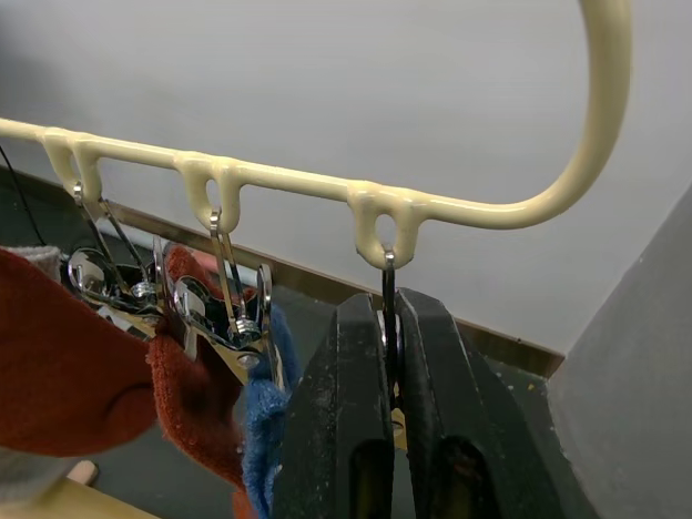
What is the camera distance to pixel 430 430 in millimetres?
62

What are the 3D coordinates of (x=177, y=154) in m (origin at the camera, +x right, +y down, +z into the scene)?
(-0.048, -0.030, 0.123)

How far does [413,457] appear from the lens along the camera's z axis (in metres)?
0.070

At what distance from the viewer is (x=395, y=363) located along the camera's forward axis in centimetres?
8.9

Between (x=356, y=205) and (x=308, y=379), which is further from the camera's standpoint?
(x=356, y=205)

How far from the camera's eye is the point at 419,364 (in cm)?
7.3

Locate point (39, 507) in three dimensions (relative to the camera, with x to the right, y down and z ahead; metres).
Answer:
(-0.182, 0.147, 0.255)

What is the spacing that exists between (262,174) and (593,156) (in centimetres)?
7.8

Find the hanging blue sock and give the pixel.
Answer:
(264,429)

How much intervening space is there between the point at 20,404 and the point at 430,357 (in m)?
0.189

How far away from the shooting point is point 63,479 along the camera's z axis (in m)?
0.270

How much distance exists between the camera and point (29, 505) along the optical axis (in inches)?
9.89

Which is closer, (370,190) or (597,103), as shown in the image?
(597,103)

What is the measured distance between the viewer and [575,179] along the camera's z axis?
8.3 centimetres

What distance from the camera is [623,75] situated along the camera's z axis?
7.0 cm

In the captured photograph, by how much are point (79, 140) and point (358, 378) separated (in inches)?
4.60
